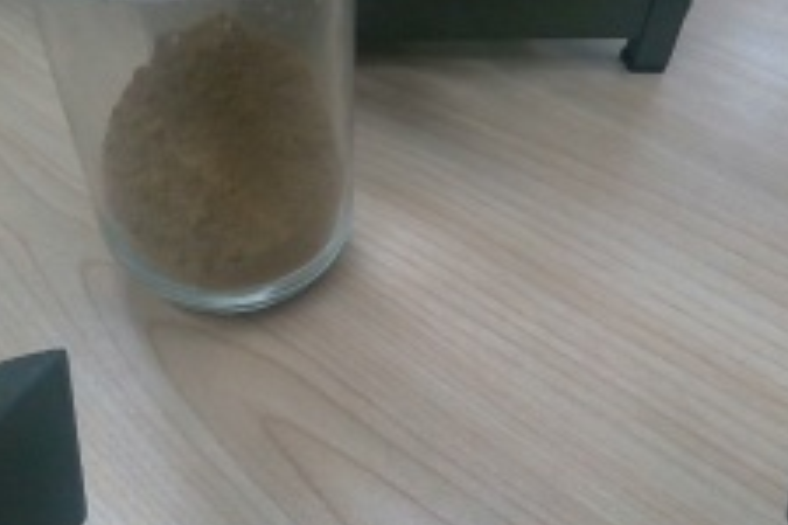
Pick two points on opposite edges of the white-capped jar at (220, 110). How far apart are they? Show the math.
Actual span ≈ 5.9 cm
Edges: (64, 110), (351, 110)
Apparent span = 351 − 64 = 287 px
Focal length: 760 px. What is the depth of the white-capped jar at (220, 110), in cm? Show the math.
Distance from the camera = focal length × actual span / apparent span = 760 × 5.9 / 287 = 15.6 cm
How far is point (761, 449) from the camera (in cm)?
16.1
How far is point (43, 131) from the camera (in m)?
0.238
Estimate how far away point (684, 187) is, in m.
0.222
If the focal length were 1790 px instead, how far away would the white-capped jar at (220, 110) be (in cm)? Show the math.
Distance from the camera = focal length × actual span / apparent span = 1790 × 5.9 / 287 = 36.8 cm
